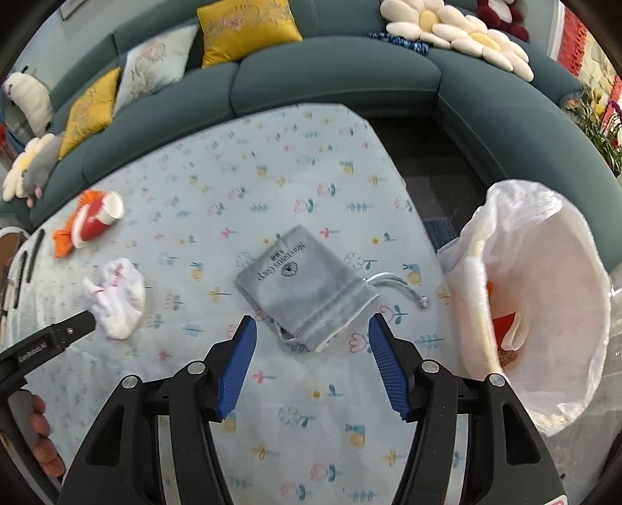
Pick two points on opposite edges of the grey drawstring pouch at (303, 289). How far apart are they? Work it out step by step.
True size: about 7.5 cm
Edge pixels: (272, 320), (338, 257)
Apparent size = sqrt((338 - 272)^2 + (320 - 257)^2) = 91 px
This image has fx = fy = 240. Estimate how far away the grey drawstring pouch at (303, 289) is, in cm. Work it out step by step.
Depth = focal length * true size / apparent size = 240 * 7.5 / 91 = 19.8 cm
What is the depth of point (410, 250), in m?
0.197
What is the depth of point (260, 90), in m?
0.566
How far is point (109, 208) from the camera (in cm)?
24.7
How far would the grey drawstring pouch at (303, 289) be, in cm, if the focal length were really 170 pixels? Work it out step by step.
Depth = focal length * true size / apparent size = 170 * 7.5 / 91 = 14.0 cm
